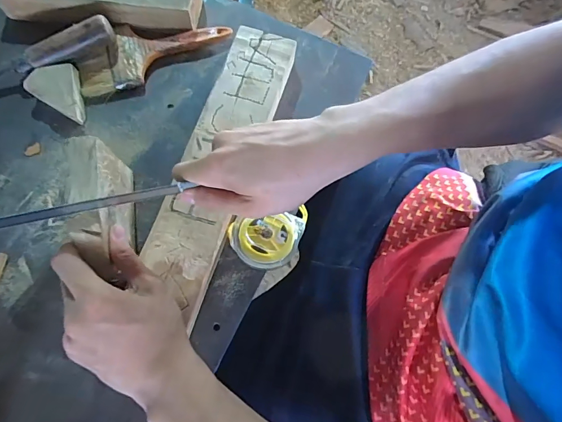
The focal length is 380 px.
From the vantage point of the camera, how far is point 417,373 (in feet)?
1.16

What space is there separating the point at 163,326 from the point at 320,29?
1442 mm

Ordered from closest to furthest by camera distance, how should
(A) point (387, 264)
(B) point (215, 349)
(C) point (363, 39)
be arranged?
(B) point (215, 349) → (A) point (387, 264) → (C) point (363, 39)

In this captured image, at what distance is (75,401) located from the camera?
35.1 cm

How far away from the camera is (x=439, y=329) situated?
0.35 m

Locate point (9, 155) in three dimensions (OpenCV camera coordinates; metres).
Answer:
(-0.305, -0.062, 0.427)

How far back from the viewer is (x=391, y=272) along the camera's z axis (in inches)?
16.05

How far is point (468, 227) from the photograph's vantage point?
39.2 centimetres

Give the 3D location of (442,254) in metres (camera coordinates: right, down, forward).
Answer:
(0.160, 0.043, 0.377)

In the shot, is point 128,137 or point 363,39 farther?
point 363,39

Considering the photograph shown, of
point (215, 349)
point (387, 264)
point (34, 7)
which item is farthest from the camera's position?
point (34, 7)

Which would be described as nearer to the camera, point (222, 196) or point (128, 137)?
point (222, 196)

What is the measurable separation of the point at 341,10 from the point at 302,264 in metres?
1.38

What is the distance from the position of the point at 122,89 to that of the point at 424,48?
1.36 meters

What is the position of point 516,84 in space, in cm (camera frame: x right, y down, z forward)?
(18.4, -9.9, 29.7)

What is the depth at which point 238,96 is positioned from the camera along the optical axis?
426mm

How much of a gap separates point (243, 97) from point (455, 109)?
0.23 m

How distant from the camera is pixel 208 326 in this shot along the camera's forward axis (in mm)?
378

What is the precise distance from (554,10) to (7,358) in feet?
6.75

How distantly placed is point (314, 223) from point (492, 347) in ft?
0.71

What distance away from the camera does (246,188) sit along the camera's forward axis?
0.942 ft

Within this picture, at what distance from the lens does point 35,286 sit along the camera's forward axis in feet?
1.25

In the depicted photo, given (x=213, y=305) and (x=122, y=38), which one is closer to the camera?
(x=213, y=305)
